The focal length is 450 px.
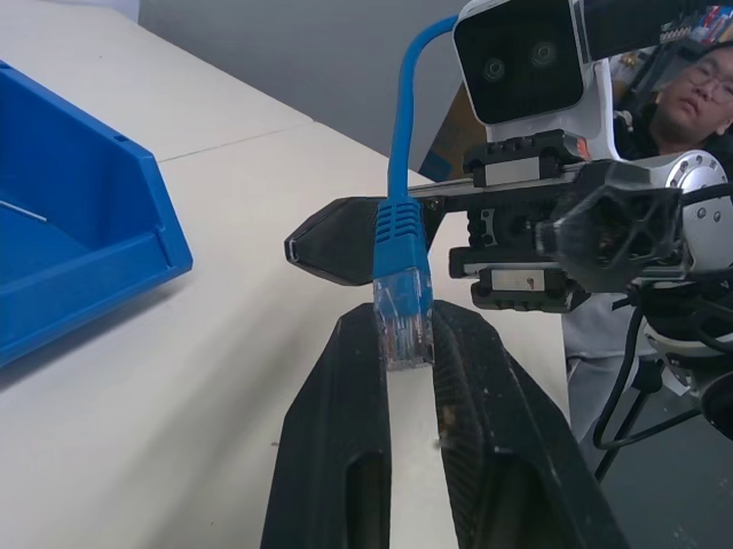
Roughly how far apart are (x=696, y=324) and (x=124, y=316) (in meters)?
0.314

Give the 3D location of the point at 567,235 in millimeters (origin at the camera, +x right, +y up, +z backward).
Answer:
(47, 10, -104)

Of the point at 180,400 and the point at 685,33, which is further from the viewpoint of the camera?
the point at 180,400

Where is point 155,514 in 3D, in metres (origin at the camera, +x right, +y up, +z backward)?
(-0.082, -0.092, -0.173)

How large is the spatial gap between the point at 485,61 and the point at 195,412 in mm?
196

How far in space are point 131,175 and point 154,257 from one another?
4.4 centimetres

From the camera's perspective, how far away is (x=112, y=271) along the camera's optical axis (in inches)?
8.26

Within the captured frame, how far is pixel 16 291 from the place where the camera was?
0.567 feet

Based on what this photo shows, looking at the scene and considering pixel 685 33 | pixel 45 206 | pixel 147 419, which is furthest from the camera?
pixel 45 206

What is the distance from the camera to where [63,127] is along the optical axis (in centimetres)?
23.9

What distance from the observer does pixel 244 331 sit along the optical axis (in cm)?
26.5

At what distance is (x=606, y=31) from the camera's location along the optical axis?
15.4 cm

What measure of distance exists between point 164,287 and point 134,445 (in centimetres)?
10.3

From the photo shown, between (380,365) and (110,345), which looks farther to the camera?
(110,345)

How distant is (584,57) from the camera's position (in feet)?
0.513

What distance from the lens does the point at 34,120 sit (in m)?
0.246

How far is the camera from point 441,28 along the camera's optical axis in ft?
0.552
